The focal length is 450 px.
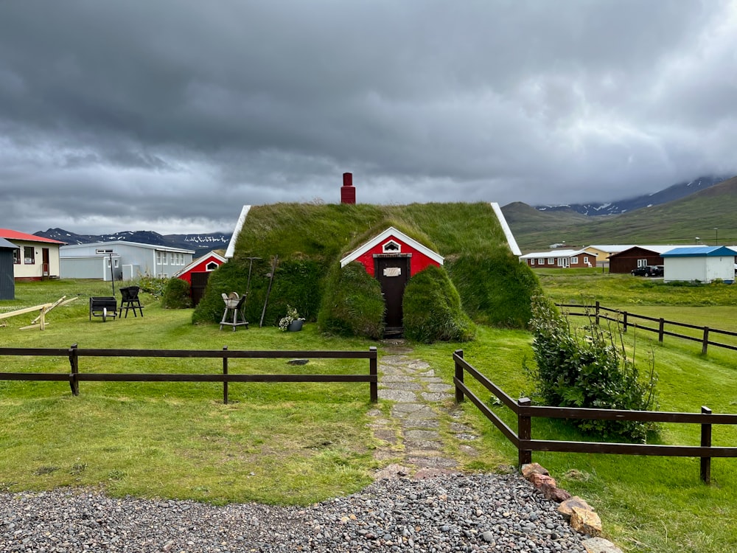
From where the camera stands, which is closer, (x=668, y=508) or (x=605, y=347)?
(x=668, y=508)

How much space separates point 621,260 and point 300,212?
65715 millimetres

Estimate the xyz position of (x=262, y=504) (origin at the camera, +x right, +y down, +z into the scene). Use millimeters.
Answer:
(-1135, 2448, 4820)

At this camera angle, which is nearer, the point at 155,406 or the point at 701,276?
the point at 155,406

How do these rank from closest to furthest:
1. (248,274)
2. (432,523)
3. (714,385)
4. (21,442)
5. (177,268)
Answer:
(432,523) → (21,442) → (714,385) → (248,274) → (177,268)

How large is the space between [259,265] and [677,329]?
19.8m

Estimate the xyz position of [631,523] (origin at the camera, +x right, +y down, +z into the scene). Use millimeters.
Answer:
(2688, 2515, 4582)

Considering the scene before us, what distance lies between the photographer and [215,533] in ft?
14.0

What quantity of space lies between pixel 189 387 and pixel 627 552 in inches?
335

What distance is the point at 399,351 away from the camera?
45.7 ft

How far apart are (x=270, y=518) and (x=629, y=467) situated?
476cm

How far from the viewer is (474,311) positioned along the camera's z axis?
18234 mm

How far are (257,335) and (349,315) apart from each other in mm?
3460

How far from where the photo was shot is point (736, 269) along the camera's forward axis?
190ft

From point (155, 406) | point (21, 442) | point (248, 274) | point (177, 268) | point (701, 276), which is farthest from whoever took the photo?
point (177, 268)

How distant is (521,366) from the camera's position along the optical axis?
11.8m

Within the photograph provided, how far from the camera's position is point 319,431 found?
23.6ft

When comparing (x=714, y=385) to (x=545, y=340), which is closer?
(x=545, y=340)

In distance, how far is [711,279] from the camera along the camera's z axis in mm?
46750

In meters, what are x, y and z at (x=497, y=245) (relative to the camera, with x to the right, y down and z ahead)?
(5.55, -1.32, 19.38)

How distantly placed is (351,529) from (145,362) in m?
9.56

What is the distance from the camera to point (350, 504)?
4.79m

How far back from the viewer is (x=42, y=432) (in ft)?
23.2
